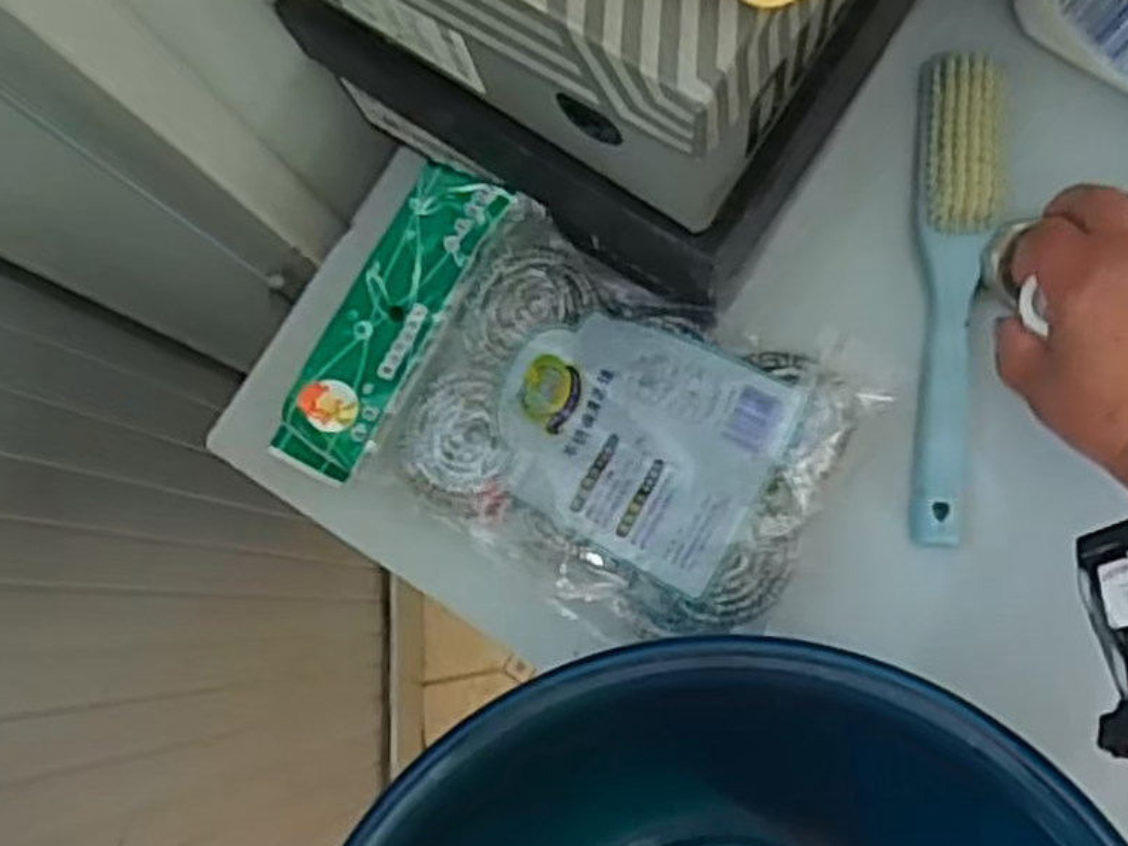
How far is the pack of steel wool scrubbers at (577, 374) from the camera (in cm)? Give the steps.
Edge pixels: (339, 299), (799, 537)
Real size across the line of sight ≈ 22.2 cm
Size in the image = √((799 - 339)² + (537 - 299)²) = 518 px
Focal length ≈ 1080 px
Depth = focal length · real size / size in the image = 1080 · 22.2 / 518 = 46.3 cm
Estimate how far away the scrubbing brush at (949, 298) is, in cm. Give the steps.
Edge pixels: (959, 51), (949, 548)
Real size across the line of sight ≈ 22.4 cm
Size in the image = √((959 - 949)² + (548 - 51)²) = 497 px
Depth = focal length · real size / size in the image = 1080 · 22.4 / 497 = 48.7 cm
